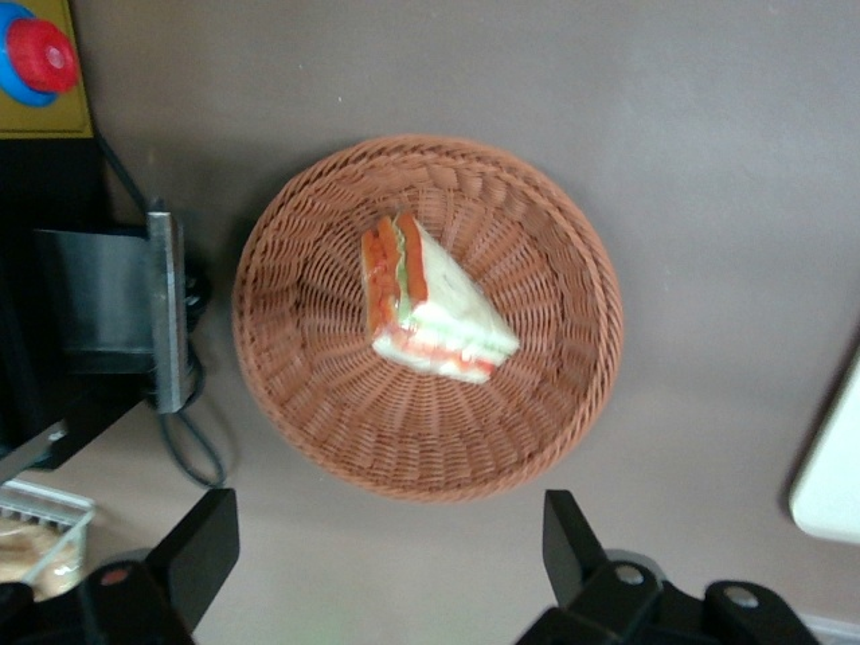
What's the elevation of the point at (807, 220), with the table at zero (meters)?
0.000 m.
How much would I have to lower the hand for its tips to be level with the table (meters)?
0.282 m.
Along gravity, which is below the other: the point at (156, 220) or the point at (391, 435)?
The point at (391, 435).
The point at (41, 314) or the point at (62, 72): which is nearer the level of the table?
The point at (62, 72).
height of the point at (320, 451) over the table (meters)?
0.050 m.
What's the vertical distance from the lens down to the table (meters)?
0.414 m.
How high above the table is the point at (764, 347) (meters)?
0.000 m.
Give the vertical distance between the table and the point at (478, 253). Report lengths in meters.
0.017 m.
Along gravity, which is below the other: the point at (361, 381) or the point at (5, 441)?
The point at (361, 381).
